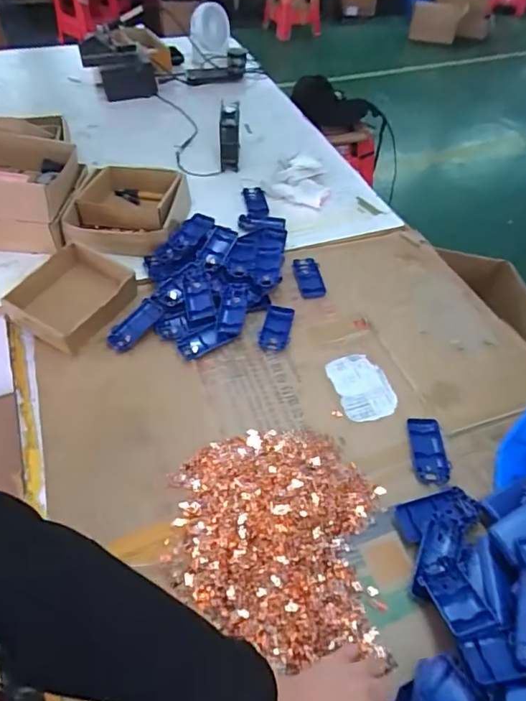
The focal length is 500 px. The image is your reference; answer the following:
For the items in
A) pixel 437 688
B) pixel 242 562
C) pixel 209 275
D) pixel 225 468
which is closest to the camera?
pixel 437 688

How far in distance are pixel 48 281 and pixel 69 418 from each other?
0.237 m

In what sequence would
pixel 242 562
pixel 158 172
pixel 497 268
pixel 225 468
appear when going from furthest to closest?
pixel 497 268, pixel 158 172, pixel 225 468, pixel 242 562

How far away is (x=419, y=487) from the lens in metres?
0.643

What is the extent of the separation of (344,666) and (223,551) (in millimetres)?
177

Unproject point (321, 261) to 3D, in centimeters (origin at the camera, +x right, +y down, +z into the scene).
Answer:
(10.9, -16.5, 91.7)

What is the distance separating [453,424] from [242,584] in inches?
14.36

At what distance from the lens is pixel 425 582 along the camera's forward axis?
0.548 metres

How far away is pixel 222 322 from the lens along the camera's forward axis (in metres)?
0.798

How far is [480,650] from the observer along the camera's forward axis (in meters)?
0.486

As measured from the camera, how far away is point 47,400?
0.750m

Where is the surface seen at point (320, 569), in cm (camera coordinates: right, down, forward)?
(6.5, 24.5, 56.8)

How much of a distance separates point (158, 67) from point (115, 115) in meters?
0.197

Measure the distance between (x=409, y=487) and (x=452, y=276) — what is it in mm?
446

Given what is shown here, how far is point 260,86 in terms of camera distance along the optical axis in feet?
4.796

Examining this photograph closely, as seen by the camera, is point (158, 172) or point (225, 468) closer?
point (225, 468)

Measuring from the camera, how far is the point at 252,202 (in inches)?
41.12

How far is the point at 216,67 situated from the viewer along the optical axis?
1.436m

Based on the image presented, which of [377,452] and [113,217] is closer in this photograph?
[377,452]

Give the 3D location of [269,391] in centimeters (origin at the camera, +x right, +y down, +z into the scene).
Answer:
(1.0, 6.0, 74.2)

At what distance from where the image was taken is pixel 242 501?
610mm

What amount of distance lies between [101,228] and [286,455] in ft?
1.718

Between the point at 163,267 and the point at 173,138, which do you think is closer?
the point at 163,267
